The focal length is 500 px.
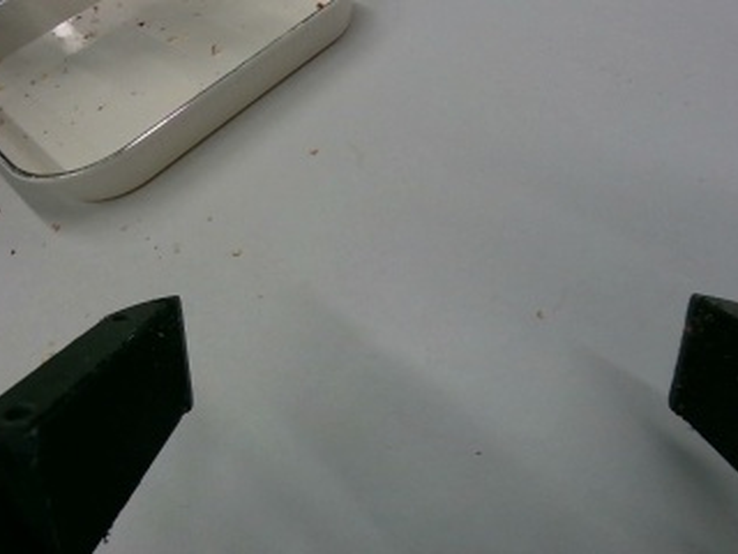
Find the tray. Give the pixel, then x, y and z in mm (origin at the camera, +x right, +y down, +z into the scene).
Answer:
(125, 174), at (-78, -33, 163)

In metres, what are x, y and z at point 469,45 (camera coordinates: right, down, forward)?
(0.038, -0.087, 0.186)

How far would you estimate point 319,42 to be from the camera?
0.192m

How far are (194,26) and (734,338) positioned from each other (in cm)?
23.2

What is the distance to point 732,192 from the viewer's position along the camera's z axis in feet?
0.426

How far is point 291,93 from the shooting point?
188 mm

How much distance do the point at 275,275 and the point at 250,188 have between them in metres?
0.038

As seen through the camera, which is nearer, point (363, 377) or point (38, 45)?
point (363, 377)

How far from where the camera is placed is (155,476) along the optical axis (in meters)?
0.116

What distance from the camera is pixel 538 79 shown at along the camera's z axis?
0.168 meters

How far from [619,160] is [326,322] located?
0.096 meters

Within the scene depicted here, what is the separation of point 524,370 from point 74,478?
8.9 centimetres

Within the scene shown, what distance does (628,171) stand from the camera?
0.140 metres

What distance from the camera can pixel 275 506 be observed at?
0.352 ft

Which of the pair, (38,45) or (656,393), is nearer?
(656,393)

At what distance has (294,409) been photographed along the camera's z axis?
11.9cm

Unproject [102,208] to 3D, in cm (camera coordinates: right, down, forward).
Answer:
(-9.0, -2.3, 17.1)

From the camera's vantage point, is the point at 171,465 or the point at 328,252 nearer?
the point at 171,465
